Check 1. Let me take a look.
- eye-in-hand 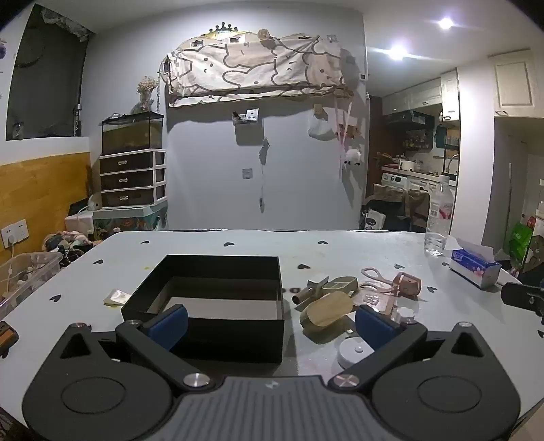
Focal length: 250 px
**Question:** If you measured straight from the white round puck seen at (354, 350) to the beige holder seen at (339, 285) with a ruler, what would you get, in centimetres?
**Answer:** 14.8cm

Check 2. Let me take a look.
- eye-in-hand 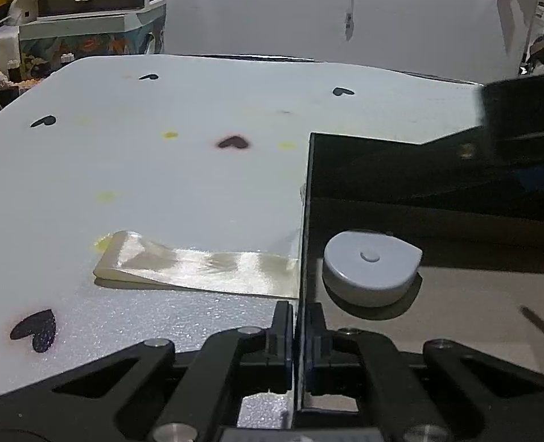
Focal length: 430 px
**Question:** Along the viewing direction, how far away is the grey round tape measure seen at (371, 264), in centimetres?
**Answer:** 23.2cm

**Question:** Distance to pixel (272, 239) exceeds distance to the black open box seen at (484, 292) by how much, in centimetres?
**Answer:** 3.8cm

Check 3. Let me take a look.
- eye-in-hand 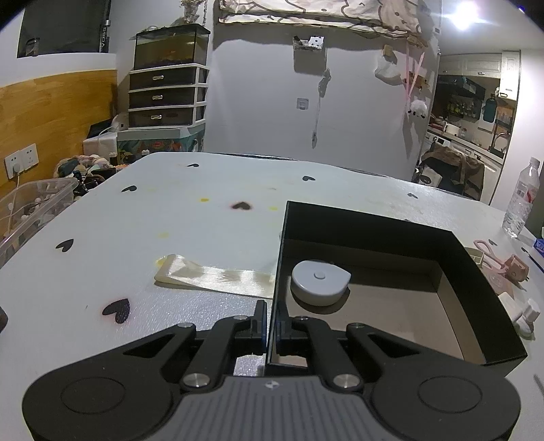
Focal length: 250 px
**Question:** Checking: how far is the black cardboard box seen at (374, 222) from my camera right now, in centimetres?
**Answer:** 25.0cm

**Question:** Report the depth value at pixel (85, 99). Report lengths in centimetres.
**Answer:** 81.4cm

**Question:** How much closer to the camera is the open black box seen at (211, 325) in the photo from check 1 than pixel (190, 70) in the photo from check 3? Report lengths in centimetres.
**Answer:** 55.6cm

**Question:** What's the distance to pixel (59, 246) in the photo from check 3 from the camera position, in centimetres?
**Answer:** 25.6cm

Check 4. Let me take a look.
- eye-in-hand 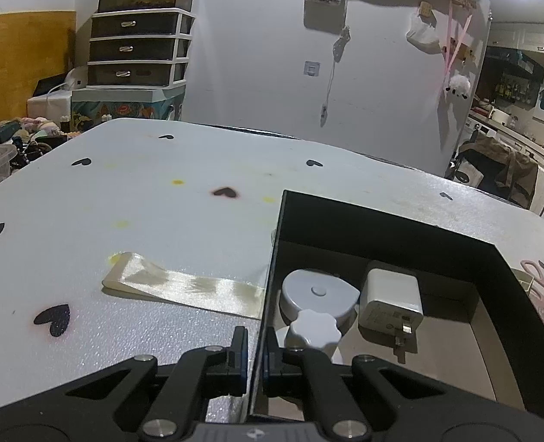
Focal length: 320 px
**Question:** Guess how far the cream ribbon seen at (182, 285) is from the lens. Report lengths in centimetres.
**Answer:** 23.1cm

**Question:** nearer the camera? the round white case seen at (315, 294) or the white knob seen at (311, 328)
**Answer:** the white knob

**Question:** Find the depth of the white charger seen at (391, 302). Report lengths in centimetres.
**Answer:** 21.2cm

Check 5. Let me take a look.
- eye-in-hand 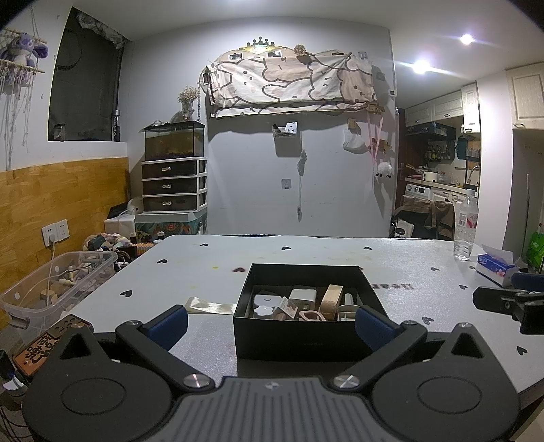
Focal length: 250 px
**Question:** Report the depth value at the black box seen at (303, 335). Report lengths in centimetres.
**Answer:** 30.1cm

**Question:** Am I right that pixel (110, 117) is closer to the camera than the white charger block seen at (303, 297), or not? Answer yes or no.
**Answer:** no

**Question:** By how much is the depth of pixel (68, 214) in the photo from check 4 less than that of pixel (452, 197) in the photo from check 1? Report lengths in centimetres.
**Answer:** 29.5cm

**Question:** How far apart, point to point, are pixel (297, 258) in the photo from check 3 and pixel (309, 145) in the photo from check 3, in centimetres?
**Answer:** 108.6cm

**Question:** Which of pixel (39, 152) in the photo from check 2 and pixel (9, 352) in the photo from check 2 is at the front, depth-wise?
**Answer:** pixel (9, 352) in the photo from check 2

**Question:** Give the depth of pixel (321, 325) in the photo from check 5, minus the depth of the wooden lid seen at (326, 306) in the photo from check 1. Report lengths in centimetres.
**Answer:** -6.5cm

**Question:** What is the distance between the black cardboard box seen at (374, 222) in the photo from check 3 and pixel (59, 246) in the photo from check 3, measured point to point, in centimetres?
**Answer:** 39.7cm

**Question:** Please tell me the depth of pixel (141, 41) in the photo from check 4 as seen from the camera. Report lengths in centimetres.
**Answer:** 90.7cm

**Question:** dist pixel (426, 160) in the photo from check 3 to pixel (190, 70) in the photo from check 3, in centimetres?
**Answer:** 123.8cm

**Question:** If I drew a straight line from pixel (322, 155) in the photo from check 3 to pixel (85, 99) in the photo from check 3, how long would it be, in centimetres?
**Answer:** 125.9cm

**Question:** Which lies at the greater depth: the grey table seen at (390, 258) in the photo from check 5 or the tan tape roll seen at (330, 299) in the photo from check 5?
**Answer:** the grey table

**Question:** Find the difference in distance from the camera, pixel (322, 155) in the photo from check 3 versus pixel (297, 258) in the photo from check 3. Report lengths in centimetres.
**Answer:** 95.4cm

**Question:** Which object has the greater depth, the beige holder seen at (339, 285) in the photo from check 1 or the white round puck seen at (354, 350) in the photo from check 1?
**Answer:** the beige holder

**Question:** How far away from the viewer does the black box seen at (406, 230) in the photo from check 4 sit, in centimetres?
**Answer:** 24.3cm

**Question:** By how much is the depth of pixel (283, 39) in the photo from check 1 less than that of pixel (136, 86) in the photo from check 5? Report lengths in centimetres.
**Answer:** 19.0cm

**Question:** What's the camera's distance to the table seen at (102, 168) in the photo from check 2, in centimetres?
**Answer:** 33.9cm

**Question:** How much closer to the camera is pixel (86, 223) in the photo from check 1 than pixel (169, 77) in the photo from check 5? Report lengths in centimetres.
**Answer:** 16.9cm

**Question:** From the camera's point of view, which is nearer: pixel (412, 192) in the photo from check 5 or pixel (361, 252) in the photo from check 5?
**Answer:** pixel (361, 252) in the photo from check 5

